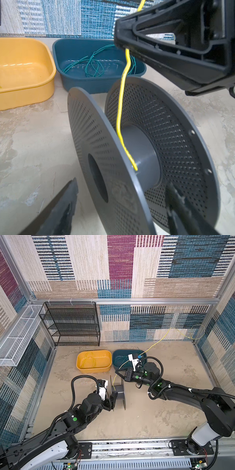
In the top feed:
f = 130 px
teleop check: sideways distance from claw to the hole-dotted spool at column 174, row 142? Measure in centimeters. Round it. right by 5
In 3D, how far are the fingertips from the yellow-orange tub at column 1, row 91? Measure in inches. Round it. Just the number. 10
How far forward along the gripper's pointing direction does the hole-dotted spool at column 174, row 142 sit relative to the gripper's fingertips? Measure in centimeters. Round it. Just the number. 3
